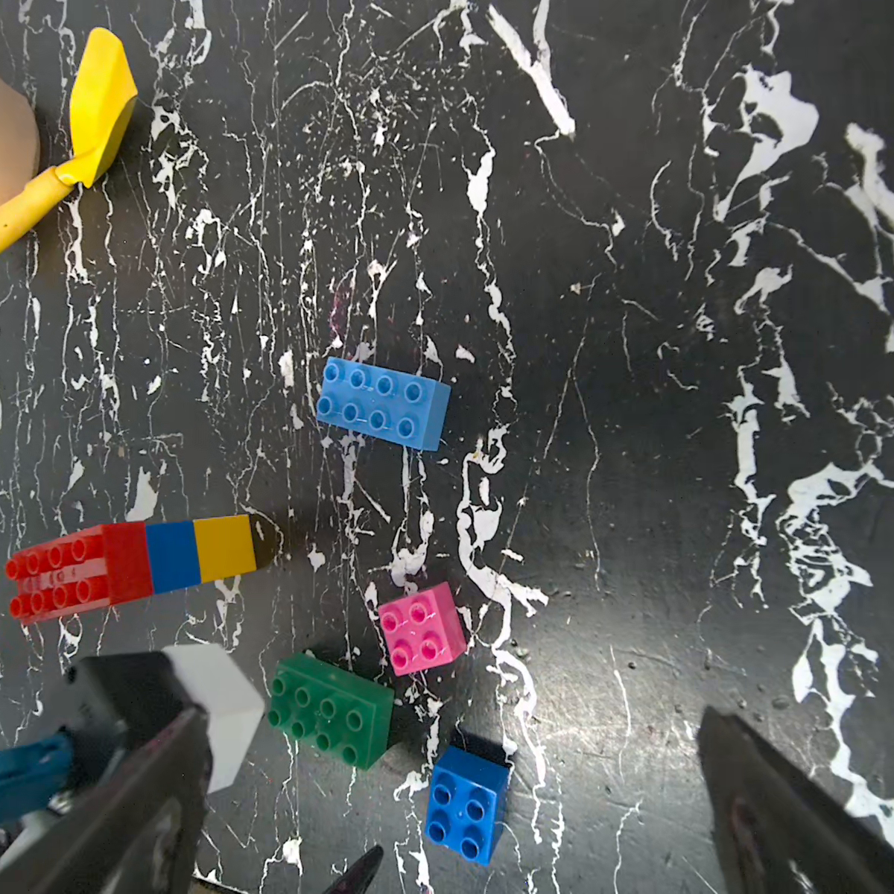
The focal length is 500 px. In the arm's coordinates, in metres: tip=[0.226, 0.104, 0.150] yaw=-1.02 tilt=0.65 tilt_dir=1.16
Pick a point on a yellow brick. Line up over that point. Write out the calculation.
Yellow brick: pixel (223, 535)
Spot straight below the gripper: (587, 592)
Gap right in the picture ≈ -0.197 m
Gap up in the picture ≈ 0.015 m
Picture right, in the arm's axes = (cos(yaw), sin(yaw)) = (cos(-1.02), sin(-1.02)) = (0.523, -0.852)
Picture up, in the arm's axes = (-sin(yaw), cos(yaw)) = (0.852, 0.523)
Move = gap right * picture right + gap up * picture up = -0.197 * (0.523, -0.852) + 0.015 * (0.852, 0.523) = (-0.090, 0.176) m
Target = tip + move = (0.226, 0.104) + (-0.090, 0.176) = (0.136, 0.280) m
Distance to move = sqrt((-0.090)^2 + 0.176^2) = 0.198 m
Lined up already (within 0.02 m)? 0.198 >= 0.02, so no
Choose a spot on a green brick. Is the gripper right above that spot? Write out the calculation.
Green brick: pixel (328, 705)
Spot straight below the gripper: (587, 592)
Gap right in the picture ≈ -0.125 m
Gap up in the picture ≈ -0.060 m
Picture right, in the arm's axes = (cos(yaw), sin(yaw)) = (cos(-1.02), sin(-1.02)) = (0.523, -0.852)
Picture up, in the arm's axes = (-sin(yaw), cos(yaw)) = (0.852, 0.523)
Move = gap right * picture right + gap up * picture up = -0.125 * (0.523, -0.852) + (-0.060) * (0.852, 0.523) = (-0.116, 0.075) m
Target = tip + move = (0.226, 0.104) + (-0.116, 0.075) = (0.110, 0.179) m
Distance to move = sqrt((-0.116)^2 + 0.075^2) = 0.138 m
Lined up (within 0.02 m)? 0.138 >= 0.02, so no
